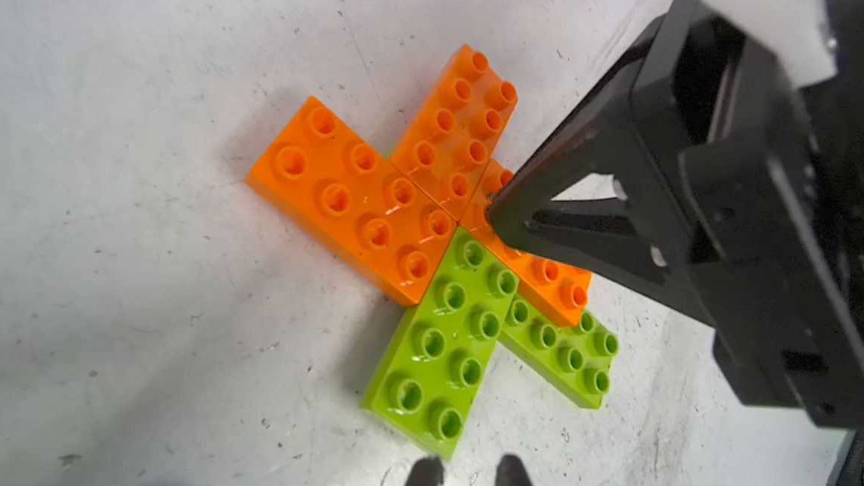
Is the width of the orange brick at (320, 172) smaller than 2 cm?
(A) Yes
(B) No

B

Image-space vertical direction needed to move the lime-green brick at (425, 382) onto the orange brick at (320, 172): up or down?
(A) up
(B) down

A

